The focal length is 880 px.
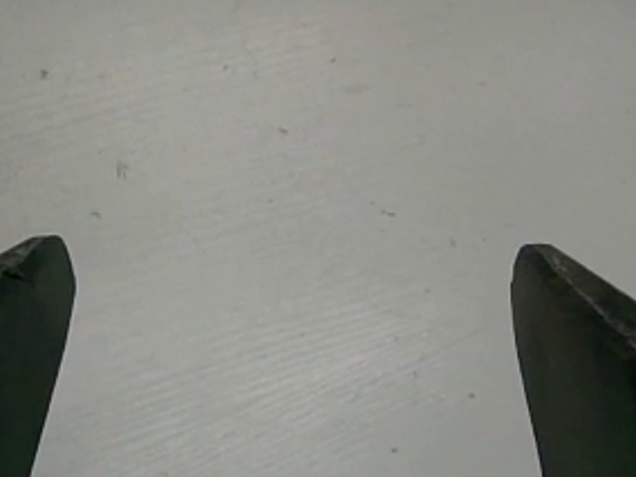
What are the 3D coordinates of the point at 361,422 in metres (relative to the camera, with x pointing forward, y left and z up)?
(0.366, -0.018, -0.074)

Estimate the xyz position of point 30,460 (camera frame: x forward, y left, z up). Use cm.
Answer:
(13.6, 4.4, -3.3)

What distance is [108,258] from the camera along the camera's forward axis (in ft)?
1.08

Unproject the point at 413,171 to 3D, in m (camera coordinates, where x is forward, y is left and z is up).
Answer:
(0.374, -0.040, 0.029)

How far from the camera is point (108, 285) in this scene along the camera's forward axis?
0.33m

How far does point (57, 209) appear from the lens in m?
0.32

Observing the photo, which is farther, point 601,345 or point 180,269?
point 180,269

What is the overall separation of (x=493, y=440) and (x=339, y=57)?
177mm

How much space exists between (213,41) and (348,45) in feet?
0.19

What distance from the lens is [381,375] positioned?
36.9 centimetres

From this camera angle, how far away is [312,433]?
35.8 cm

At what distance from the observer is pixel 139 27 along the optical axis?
0.33 meters

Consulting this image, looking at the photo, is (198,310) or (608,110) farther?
(608,110)

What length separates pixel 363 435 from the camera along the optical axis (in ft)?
1.20

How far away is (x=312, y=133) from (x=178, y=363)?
4.15 inches

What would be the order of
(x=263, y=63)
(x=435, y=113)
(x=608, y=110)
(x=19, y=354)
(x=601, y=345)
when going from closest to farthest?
(x=601, y=345), (x=19, y=354), (x=263, y=63), (x=435, y=113), (x=608, y=110)

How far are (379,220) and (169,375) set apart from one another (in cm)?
10.5

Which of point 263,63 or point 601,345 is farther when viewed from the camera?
point 263,63

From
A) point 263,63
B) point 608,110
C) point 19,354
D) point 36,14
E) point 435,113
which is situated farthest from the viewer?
point 608,110

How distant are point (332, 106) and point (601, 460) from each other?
0.27m

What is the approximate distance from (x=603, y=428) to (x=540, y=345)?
0.03m

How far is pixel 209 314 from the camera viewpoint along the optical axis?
343mm

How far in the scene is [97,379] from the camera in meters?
0.33
